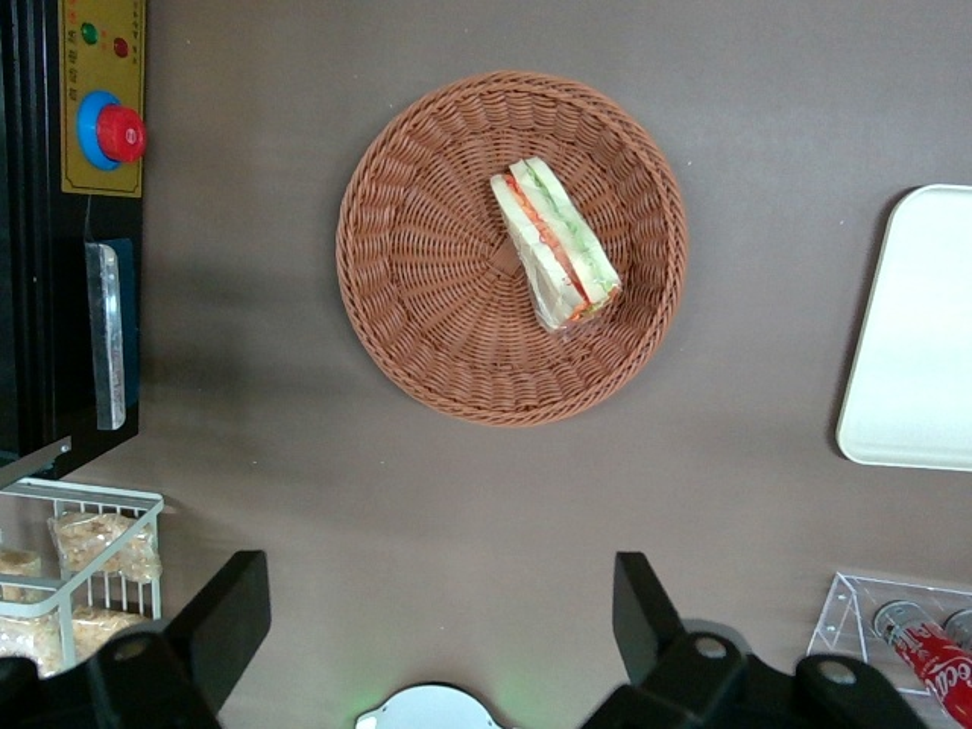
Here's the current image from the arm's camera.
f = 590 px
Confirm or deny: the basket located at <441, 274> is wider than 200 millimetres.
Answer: Yes.
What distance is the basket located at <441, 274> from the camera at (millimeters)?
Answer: I'd say 538 millimetres.
